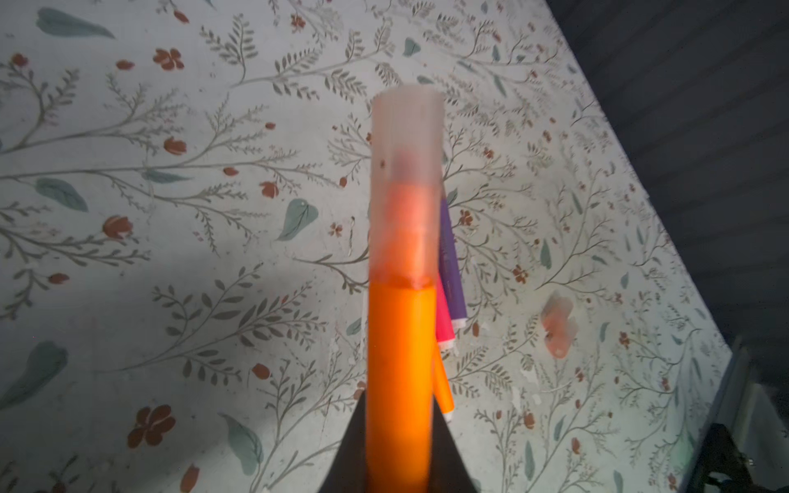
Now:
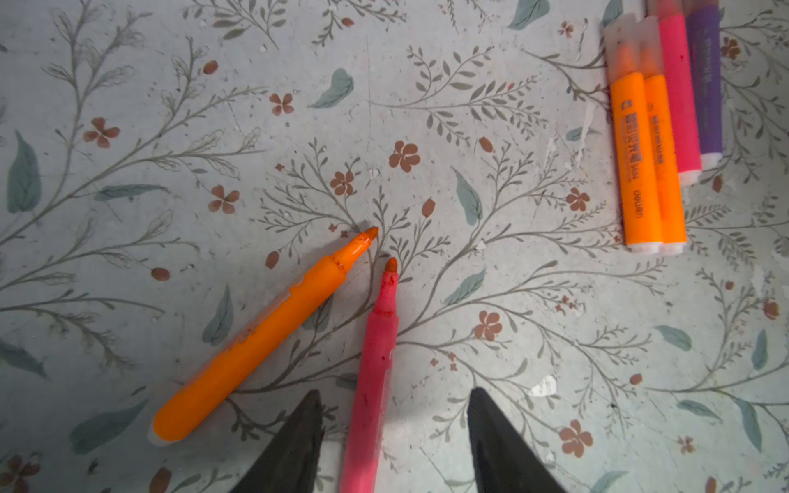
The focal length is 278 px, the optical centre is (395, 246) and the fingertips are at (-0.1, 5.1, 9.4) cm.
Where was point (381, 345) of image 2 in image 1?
out of view
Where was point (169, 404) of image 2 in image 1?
out of view
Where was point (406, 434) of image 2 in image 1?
out of view
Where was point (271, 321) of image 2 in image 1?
out of view
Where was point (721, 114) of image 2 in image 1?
[463, 281]
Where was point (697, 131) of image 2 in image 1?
[447, 304]
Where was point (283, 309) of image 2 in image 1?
out of view
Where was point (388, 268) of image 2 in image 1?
out of view
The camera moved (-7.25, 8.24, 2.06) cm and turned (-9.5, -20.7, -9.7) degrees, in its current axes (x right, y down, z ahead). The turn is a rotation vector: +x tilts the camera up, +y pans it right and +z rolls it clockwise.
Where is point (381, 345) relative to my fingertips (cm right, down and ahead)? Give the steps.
In image 1: out of view, so can't triangulate
Depth ~ 12.6 cm
Right of the camera ~ -0.6 cm
Down from the camera ~ 4.2 cm
From the fingertips = (right, down, depth) - fingertips = (-0.6, 4.2, 12.6) - (-0.1, 5.1, 9.4) = (-0.5, -0.9, 3.2) cm
Between the fingers? no
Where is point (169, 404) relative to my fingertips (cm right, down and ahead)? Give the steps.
In image 1: out of view, so can't triangulate
Depth ~ 11.4 cm
Right of the camera ~ -9.3 cm
Down from the camera ~ 6.1 cm
From the fingertips = (right, down, depth) - fingertips = (-9.3, 6.1, 11.4) - (-0.1, 5.1, 9.4) = (-9.2, 1.0, 2.0) cm
Between the fingers? no
